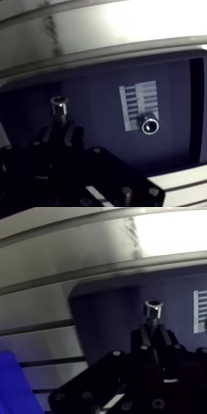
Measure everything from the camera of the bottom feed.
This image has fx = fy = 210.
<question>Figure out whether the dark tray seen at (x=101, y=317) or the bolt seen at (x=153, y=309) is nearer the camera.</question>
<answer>bolt</answer>
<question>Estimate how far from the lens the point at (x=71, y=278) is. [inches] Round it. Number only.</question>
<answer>8</answer>
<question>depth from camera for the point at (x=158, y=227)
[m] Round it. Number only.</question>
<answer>0.18</answer>
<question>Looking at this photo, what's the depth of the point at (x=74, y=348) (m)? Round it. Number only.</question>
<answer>0.24</answer>
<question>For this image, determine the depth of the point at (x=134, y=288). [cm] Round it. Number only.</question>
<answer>20</answer>
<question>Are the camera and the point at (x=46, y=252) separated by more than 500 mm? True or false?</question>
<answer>False</answer>
